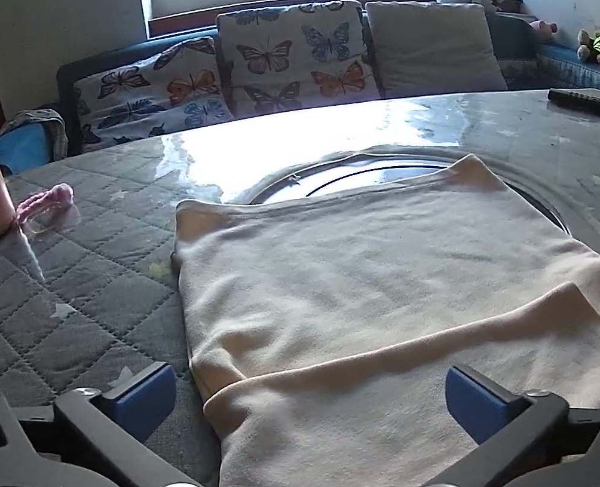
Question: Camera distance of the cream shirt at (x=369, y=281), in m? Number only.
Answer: 0.286

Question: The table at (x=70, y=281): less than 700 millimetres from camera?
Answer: yes

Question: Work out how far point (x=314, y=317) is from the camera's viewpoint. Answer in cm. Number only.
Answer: 25.8

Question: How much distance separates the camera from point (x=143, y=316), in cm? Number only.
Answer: 27.6

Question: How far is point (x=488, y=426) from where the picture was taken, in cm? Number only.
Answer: 10.1

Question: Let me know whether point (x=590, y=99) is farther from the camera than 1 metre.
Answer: no

